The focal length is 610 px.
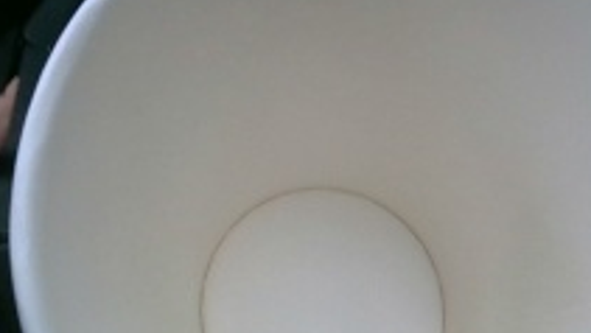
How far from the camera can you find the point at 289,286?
128mm

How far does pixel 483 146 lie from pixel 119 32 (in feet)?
0.184

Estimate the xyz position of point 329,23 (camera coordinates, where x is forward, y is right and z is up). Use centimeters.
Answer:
(8.6, 0.5, 2.0)

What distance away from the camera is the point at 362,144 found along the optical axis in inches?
4.41

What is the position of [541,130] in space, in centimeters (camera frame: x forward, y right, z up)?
(8.3, 3.4, 0.5)

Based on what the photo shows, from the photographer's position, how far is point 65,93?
6.5 cm

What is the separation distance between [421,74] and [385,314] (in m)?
0.057

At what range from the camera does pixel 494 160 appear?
0.307 feet

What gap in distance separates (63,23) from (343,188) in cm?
9.1

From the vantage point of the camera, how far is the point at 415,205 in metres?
0.124

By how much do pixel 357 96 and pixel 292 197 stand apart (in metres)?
0.038

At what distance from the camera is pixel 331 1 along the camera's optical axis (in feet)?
0.269

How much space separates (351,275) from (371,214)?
0.045 feet

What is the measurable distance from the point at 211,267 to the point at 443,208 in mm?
48

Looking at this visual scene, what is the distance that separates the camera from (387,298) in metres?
0.127

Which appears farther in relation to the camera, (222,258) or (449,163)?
(222,258)

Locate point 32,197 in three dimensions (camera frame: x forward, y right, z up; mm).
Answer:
(62, -27, -3)

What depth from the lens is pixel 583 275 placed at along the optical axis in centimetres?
8.2

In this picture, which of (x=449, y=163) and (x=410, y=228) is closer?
(x=449, y=163)

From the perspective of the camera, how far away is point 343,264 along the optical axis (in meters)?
0.130
